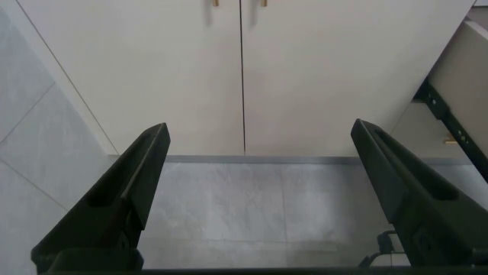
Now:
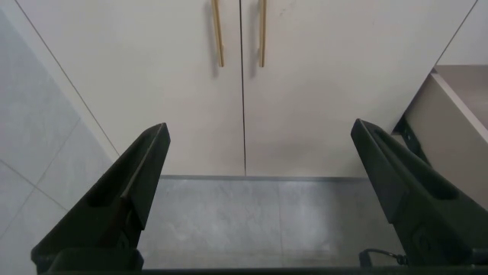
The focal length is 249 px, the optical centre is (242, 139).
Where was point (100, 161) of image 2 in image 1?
[80, 136]
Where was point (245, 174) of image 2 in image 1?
[244, 154]
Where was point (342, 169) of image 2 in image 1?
[353, 147]
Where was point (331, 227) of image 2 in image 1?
[340, 212]
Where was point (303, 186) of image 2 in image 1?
[309, 169]
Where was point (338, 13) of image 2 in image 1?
out of view
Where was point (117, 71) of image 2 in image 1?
[91, 17]
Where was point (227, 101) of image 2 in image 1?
[223, 58]
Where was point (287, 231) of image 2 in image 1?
[292, 217]
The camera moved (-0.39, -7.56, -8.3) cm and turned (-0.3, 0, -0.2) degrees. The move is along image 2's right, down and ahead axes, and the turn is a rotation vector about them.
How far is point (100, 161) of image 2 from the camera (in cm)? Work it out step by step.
Same point in image 1: (80, 136)
Lens distortion: small
Corrected for the turn = (80, 136) rotated by (0.3, 0, 0.2) degrees = (80, 134)
Disparity in y = 134 − 161 = -27 px
Pixels from centre = 134 − 139 = -5 px
Depth = (focal length × move down − pixels from centre × move ahead) / disparity = (249 × (-7.56) − (-5) × (-8.3)) / (-27) = (-1882.44 − 41.5) / (-27) = -1923.94 / (-27) = 71.3 cm
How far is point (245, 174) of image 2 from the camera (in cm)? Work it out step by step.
Same point in image 1: (244, 154)
Lens distortion: small
Corrected for the turn = (244, 154) rotated by (0.3, 0, 0.2) degrees = (244, 153)
Disparity in y = 153 − 174 = -21 px
Pixels from centre = 153 − 139 = 14 px
Depth = (focal length × move down − pixels from centre × move ahead) / disparity = (249 × (-7.56) − 14 × (-8.3)) / (-21) = (-1882.44 − (-116.2)) / (-21) = -1766.24 / (-21) = 84.1 cm
